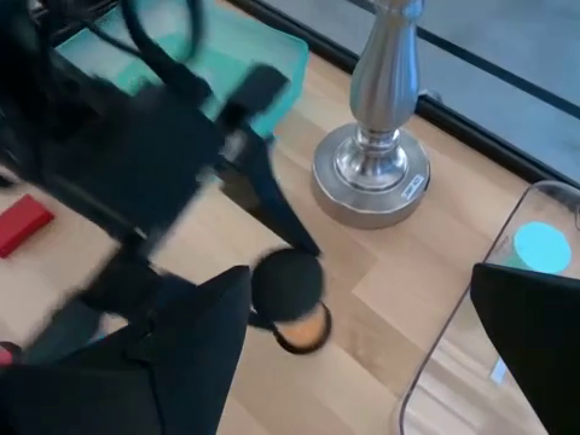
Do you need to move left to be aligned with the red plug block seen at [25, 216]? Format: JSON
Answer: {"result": true}
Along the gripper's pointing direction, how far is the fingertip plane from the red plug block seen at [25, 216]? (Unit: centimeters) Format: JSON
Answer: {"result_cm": 28.0}
